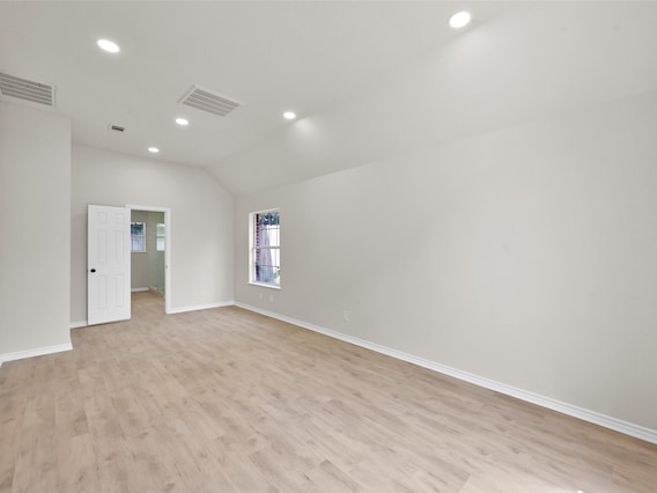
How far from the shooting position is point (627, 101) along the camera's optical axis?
6.99ft

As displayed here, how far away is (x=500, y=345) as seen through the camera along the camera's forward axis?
2.81 m

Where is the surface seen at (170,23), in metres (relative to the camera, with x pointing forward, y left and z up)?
(2.33, 1.17, 1.66)

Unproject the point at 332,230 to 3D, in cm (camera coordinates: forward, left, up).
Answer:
(462, -8, 24)

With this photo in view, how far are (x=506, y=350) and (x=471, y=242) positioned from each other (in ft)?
3.49

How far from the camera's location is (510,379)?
108 inches

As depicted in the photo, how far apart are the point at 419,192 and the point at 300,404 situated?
2.53 metres

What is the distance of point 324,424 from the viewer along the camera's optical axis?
235 centimetres

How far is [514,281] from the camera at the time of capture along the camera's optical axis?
8.96 feet

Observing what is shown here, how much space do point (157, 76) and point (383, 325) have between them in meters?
3.68

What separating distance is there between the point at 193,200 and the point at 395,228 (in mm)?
4679

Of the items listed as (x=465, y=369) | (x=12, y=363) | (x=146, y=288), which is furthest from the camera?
(x=146, y=288)

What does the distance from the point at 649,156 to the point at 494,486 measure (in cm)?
242

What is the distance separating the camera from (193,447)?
211 cm

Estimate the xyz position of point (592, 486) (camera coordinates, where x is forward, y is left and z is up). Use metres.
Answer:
(1.66, -1.51, -1.37)

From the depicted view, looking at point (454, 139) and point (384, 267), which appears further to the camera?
point (384, 267)

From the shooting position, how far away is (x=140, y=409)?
2640 millimetres

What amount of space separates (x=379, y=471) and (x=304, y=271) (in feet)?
11.5

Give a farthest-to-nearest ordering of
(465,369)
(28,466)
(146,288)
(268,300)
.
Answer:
(146,288) → (268,300) → (465,369) → (28,466)

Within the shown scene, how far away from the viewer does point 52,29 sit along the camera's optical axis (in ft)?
8.10

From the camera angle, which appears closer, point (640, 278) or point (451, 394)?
point (640, 278)

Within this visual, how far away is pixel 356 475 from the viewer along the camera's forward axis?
1.81 metres
